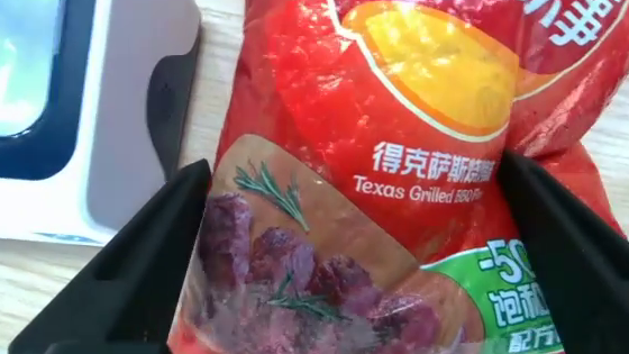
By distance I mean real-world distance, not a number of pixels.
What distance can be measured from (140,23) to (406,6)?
0.088 metres

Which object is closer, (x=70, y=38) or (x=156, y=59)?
(x=70, y=38)

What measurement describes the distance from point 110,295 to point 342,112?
0.062 meters

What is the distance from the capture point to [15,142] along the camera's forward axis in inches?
4.14

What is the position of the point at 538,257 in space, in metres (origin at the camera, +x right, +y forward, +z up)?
(0.059, 0.094, -0.021)

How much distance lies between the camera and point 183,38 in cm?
15.7

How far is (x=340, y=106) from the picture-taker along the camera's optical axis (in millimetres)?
88

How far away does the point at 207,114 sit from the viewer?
0.170 metres

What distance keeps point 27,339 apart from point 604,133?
8.24 inches

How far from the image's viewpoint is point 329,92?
0.089m

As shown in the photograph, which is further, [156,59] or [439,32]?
[156,59]

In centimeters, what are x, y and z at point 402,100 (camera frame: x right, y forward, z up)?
(2.1, 8.6, 1.8)

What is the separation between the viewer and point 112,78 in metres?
0.113

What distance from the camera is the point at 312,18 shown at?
0.091 m

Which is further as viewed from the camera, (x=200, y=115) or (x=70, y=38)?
(x=200, y=115)

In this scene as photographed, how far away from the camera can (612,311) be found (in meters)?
0.070

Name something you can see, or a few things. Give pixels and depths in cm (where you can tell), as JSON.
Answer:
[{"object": "scanner", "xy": [39, 97], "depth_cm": 10.7}, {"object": "chips bag", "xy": [420, 153]}]

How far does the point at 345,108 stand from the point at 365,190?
0.066 ft
